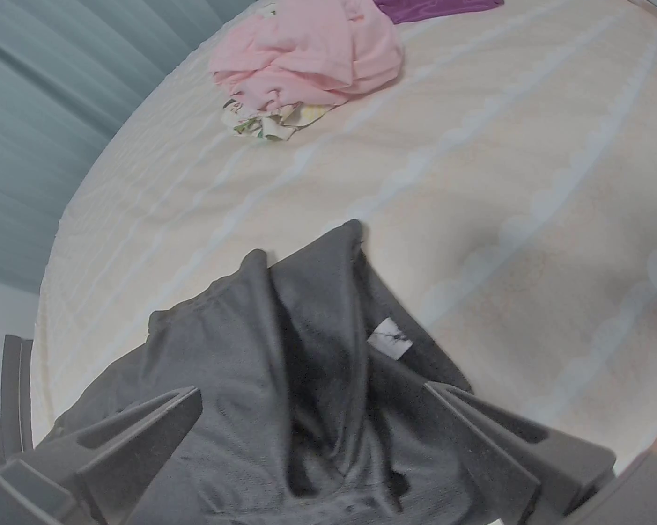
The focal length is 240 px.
Relative to the camera, the surface at column 130, row 246 sits at a depth of 28.6 cm.
Seen from the camera, the surface at column 469, row 371 lies at a depth of 10.7 cm.
Looking through the camera, the surface at column 215, row 164 is about 25.8 cm away.
Of the surface at column 311, row 338 and the surface at column 339, row 49, the lower depth value goes to the surface at column 311, row 338.
